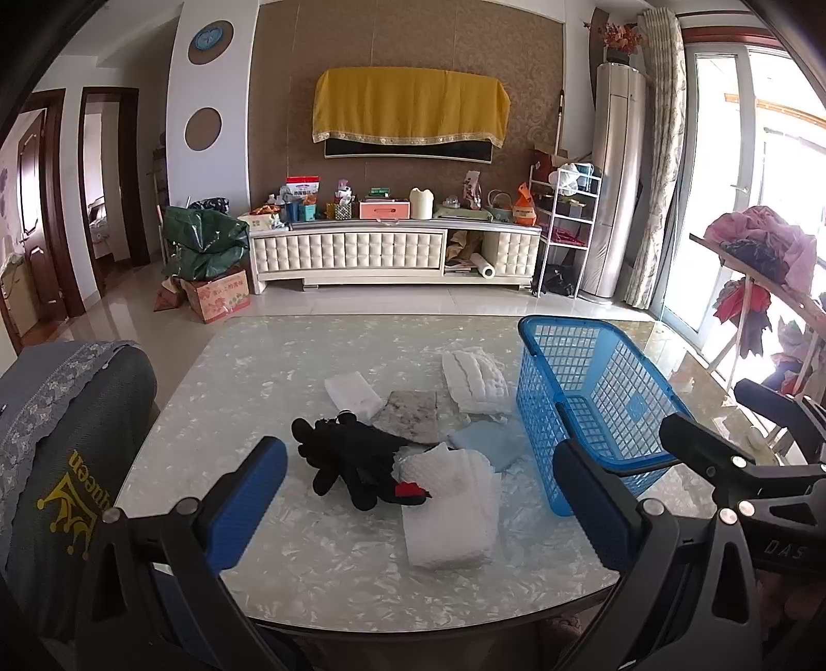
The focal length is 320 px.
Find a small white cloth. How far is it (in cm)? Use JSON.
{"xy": [353, 389], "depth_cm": 42.8}
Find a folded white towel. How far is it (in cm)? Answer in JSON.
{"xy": [449, 511], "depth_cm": 25.9}
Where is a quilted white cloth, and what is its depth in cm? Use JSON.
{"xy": [477, 380], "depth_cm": 44.6}
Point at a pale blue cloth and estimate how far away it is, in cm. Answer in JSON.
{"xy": [490, 441], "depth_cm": 37.8}
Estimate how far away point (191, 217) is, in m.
1.221
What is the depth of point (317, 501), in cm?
29.6
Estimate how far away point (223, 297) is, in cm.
137.5
